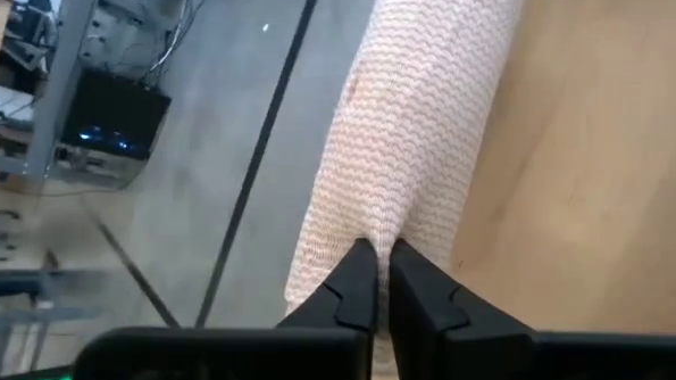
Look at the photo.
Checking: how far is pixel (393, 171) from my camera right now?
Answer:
about 10.2 centimetres
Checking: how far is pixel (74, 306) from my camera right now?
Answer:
about 290.0 centimetres
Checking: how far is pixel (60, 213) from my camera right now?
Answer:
about 363.8 centimetres
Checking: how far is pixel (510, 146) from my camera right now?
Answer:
about 17.9 centimetres
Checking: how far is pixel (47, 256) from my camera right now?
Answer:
about 367.8 centimetres
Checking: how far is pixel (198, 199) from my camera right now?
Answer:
about 213.0 centimetres
